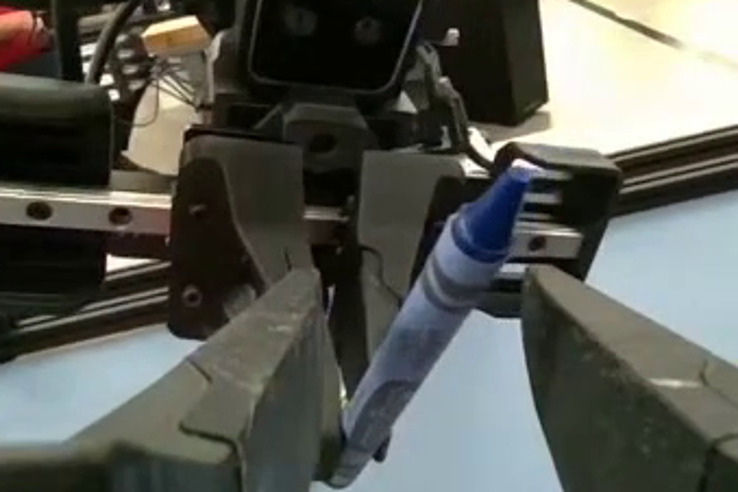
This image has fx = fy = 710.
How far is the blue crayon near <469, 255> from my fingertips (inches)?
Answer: 0.8 inches.
